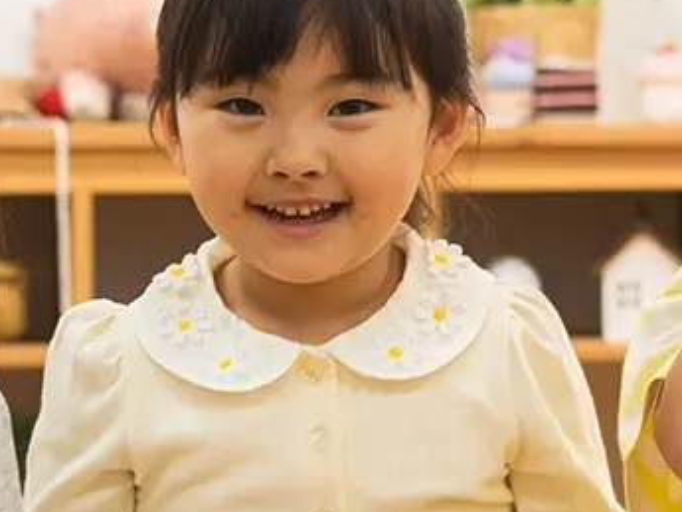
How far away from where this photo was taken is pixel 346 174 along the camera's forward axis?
51.4 inches

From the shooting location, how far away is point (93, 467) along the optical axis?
1349mm

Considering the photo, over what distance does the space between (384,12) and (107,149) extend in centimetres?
134

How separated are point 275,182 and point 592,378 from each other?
184cm

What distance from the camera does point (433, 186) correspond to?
5.19 ft

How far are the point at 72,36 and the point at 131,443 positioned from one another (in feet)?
4.99

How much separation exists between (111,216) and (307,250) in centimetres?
175

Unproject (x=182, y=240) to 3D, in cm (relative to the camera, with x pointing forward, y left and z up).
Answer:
(302, 24, 2)

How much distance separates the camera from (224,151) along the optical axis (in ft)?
4.31

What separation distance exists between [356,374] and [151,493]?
0.16 m

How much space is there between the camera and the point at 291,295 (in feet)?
4.61

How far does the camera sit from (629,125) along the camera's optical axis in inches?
104

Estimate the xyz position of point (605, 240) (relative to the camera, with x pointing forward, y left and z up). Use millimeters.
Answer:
(3068, -412, 24)

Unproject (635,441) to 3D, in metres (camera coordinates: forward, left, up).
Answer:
(1.29, -0.19, -0.12)

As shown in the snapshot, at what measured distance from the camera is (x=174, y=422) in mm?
1343

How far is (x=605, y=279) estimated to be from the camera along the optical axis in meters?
2.76

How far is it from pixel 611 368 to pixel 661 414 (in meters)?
1.85

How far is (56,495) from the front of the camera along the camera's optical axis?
1355mm
